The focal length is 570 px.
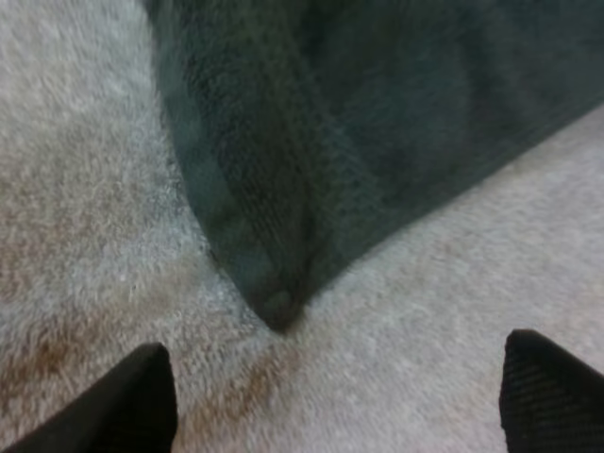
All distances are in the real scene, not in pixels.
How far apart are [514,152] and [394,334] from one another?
9.2 centimetres

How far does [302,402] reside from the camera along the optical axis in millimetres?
211

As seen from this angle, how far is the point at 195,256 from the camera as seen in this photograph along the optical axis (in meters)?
0.203

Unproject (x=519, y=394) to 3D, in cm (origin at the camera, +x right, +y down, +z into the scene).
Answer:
(3.3, 2.5, 9.4)

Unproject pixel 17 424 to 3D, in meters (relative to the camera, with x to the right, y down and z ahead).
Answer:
(-0.095, 0.060, 0.185)

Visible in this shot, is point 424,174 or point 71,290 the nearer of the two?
point 71,290

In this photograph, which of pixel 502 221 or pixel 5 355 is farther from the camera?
pixel 502 221

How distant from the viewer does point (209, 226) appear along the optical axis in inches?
7.99

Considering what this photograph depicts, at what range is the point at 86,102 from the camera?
0.197m

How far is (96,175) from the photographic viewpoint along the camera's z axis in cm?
19.6

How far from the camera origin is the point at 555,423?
0.082 m

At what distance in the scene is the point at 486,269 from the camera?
0.236 m

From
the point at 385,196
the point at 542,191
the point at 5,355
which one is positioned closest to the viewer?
the point at 5,355

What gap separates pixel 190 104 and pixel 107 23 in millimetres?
41

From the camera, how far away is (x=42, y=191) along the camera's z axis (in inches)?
7.53

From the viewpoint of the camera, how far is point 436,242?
23.0 centimetres

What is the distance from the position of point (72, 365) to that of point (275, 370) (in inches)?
2.68

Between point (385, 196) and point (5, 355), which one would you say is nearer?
point (5, 355)

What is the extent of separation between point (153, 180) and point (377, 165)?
0.084 metres

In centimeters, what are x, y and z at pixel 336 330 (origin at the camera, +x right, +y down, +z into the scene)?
(0.8, 3.5, 21.7)

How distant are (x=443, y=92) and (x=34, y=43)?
0.150 m

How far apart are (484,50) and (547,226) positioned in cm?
7.8

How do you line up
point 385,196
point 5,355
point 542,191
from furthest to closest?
point 542,191 → point 385,196 → point 5,355
